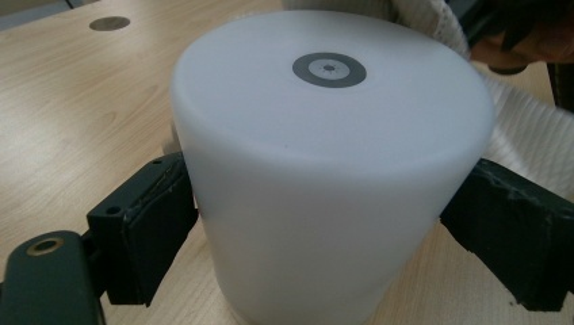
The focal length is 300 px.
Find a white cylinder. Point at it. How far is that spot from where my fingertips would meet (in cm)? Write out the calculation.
Where the fingertips would meet: pixel (312, 182), depth ≈ 11.4 cm
White cylinder: pixel (333, 110), depth ≈ 6.3 cm
Forward = object depth − fingertip depth = 6.3 − 11.4 = -5.1 cm
Right of the fingertips ≈ 0.0 cm
Down from the fingertips ≈ -1.9 cm
Distance = √(forward² + right² + down²) = √((-5.1)² + 0.0² + (-1.9)²) = 5.4 cm
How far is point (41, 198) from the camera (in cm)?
18.7
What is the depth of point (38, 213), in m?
0.18
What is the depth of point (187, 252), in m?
0.17
